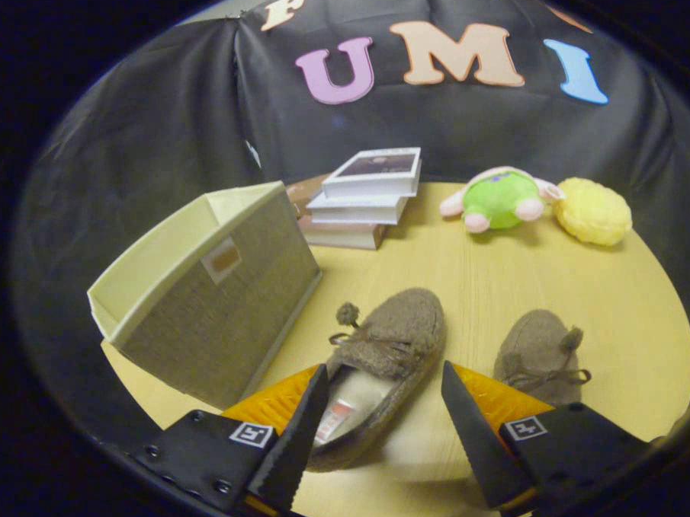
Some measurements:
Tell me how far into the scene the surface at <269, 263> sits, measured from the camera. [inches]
11.2
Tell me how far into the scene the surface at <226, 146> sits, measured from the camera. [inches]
34.0
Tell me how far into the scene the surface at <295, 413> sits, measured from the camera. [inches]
3.4
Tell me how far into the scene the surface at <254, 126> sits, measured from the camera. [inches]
35.1
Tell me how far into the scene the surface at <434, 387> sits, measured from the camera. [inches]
8.0
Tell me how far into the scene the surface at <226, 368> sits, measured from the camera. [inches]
8.8
